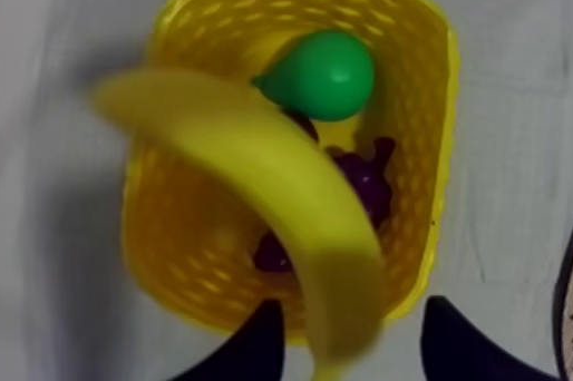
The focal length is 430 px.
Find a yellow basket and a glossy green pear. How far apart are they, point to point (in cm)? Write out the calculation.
Yellow basket: at (252, 5), depth ≈ 27.1 cm
Glossy green pear: at (317, 84), depth ≈ 28.7 cm
Offset in the image plane ≈ 6.9 cm
Depth offset = 28.7 − 27.1 = 1.6 cm
Distance = √(offset in the image plane² + depth offset²) = √(6.9² + 1.6²) = 7.1 cm
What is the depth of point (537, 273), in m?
0.350
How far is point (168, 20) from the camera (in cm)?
23.5
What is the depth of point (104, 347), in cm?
34.8
